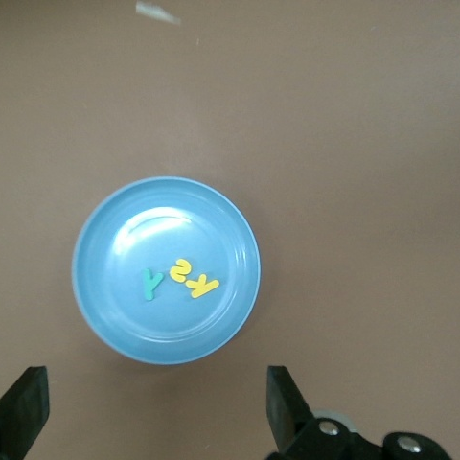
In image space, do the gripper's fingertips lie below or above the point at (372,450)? Above.
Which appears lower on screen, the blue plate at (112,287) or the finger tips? The finger tips.
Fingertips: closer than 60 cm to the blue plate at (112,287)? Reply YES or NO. YES.
